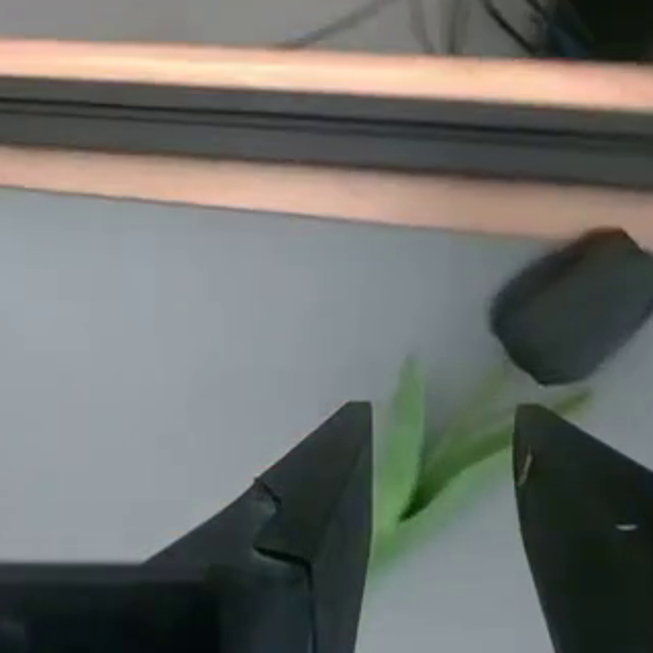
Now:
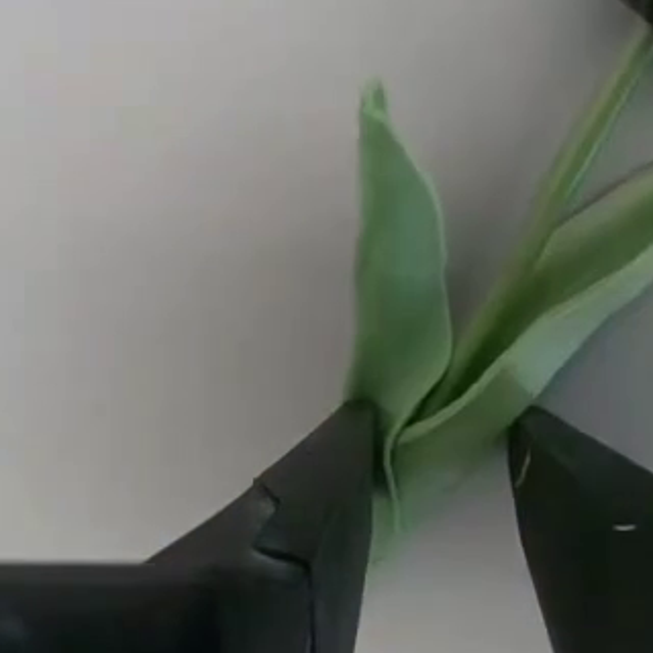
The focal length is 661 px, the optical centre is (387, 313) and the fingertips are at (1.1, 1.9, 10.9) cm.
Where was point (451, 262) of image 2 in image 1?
[424, 442]
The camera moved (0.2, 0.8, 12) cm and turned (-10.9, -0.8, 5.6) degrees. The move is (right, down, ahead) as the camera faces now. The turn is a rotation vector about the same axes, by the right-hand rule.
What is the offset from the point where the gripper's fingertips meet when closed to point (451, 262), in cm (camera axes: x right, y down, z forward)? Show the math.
In image 1: (424, 442)
Lens distortion: too large to triangulate
Estimated depth: about 9.6 cm
Right of the camera = (x - centre x) * depth / focal length = (451 - 387) * 9.6 / 661 = 0.9 cm
Down from the camera = (y - centre y) * depth / focal length = (262 - 313) * 9.6 / 661 = -0.7 cm
From the fingertips = (right, down, depth) - fingertips = (0.9, -0.7, 9.6) - (1.1, 1.9, 10.9) = (-0.2, -2.6, -1.3) cm
Is that point where the fingertips would close? no
